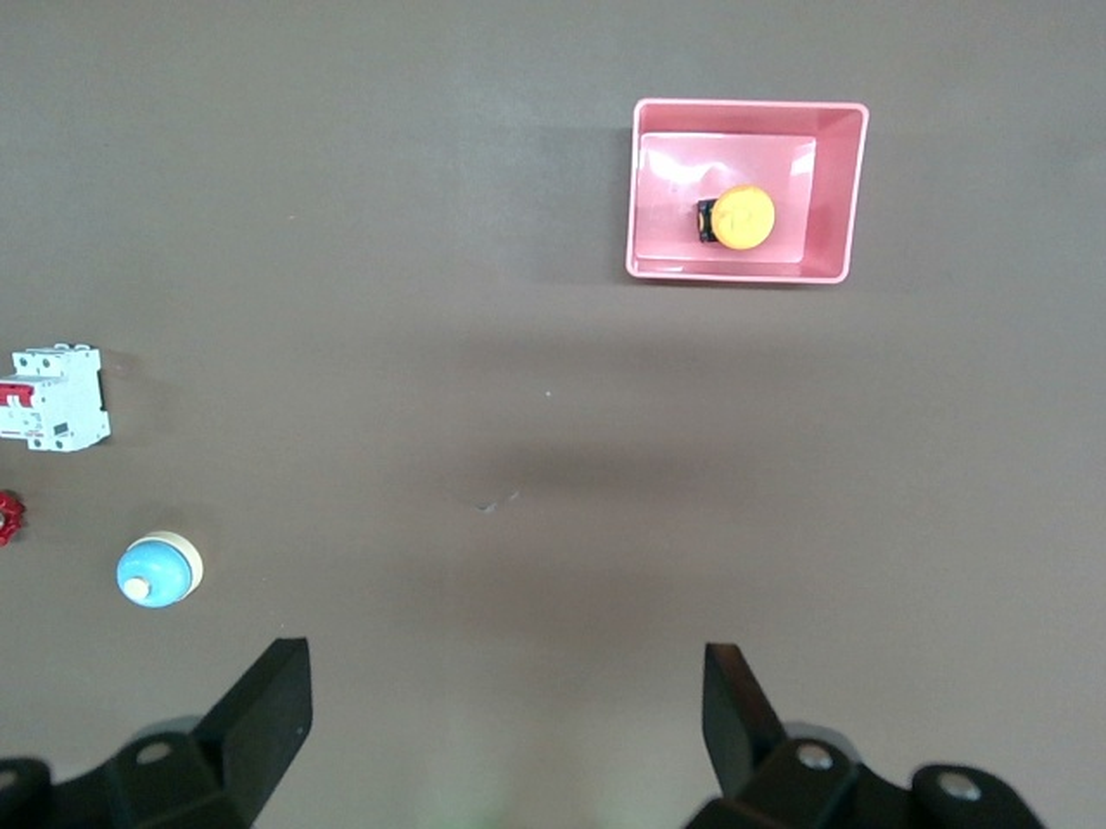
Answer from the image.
closer to viewer the yellow button at [743, 215] vs the pink box at [697, 147]	yellow button
width of the yellow button at [743, 215] (millimetres)	39
